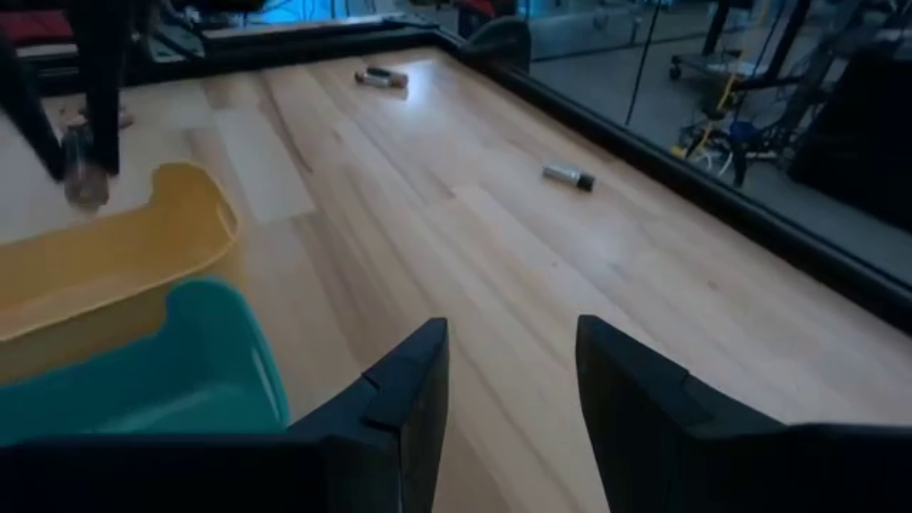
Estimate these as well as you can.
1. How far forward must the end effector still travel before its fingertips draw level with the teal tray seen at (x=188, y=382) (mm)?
about 76 millimeters
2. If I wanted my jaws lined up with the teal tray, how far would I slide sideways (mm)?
130 millimeters to the left
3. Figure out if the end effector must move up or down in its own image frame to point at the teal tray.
down
